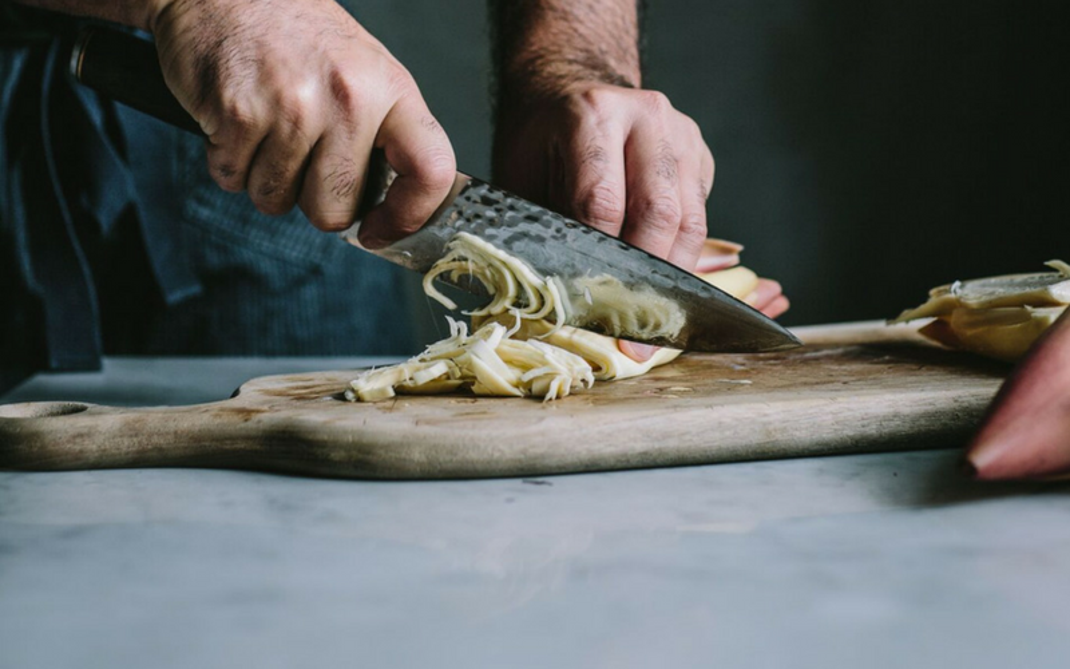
the knife handle at pixel x=154, y=98 - width (centimetres): 2.8
the knife at pixel x=499, y=220 distance from viewpoint (centimetres): 57.2
width across the knife at pixel x=499, y=220 (centimetres): 3.9
object length the knife handle at pixel x=154, y=98 (centimetres): 13.1
the knife at pixel x=499, y=220 actual length (centimetres): 30.6
depth at the knife handle at pixel x=154, y=98 (centimetres): 56.6
